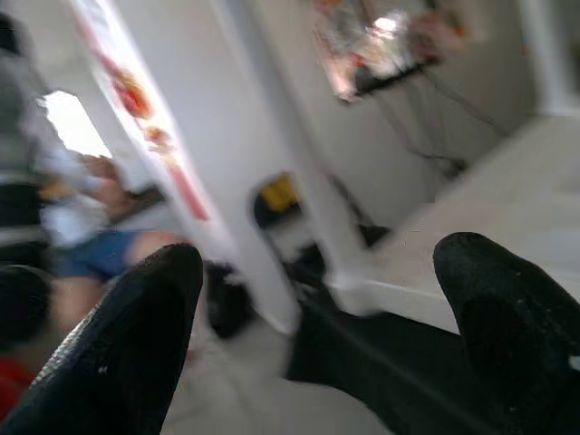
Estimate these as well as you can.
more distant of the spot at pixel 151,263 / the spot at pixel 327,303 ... spot at pixel 327,303
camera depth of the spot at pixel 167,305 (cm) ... 7.6
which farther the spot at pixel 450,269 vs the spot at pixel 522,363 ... spot at pixel 450,269
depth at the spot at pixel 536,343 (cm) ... 6.3
